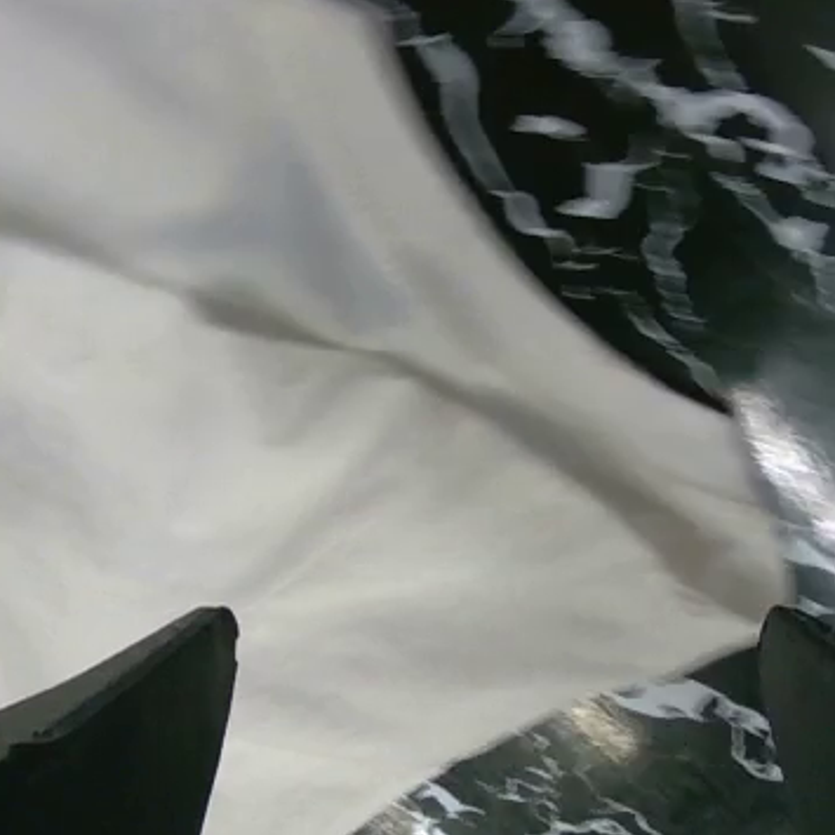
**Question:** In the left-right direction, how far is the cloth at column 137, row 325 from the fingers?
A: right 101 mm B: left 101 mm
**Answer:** B

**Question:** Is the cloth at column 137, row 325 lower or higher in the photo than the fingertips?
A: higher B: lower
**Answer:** A

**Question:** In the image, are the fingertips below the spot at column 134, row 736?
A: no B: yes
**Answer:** A

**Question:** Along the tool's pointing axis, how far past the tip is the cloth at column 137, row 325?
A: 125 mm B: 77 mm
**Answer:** A

